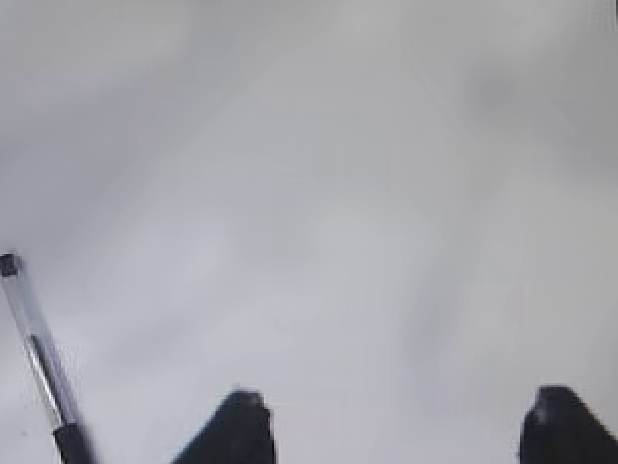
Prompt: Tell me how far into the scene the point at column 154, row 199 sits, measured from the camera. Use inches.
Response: 17.4 inches

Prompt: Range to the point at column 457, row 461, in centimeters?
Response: 37.7 centimeters

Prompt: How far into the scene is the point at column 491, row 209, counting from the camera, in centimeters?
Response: 39.6 centimeters

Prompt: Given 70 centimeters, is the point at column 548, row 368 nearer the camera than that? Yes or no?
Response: Yes

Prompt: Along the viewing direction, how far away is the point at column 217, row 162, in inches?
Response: 17.2 inches

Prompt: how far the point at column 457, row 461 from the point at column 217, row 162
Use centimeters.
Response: 16.7 centimeters

